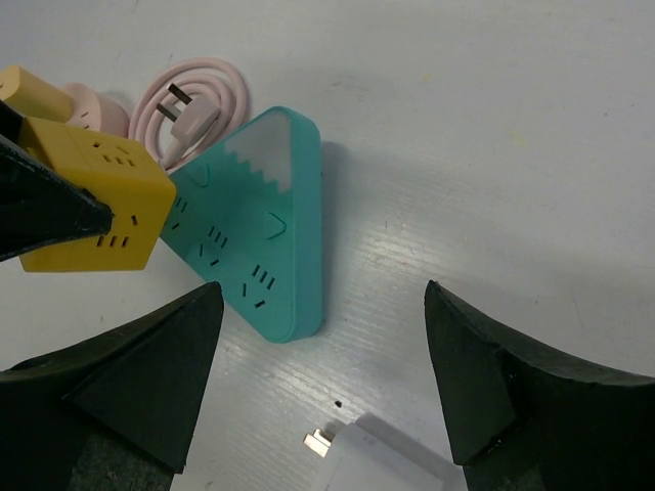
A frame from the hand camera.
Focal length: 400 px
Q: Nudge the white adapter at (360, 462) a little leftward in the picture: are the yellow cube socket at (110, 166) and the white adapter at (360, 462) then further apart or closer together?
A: closer together
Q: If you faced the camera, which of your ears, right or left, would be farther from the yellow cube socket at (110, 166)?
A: left
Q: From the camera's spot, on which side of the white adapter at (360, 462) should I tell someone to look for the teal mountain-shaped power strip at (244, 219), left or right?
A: left
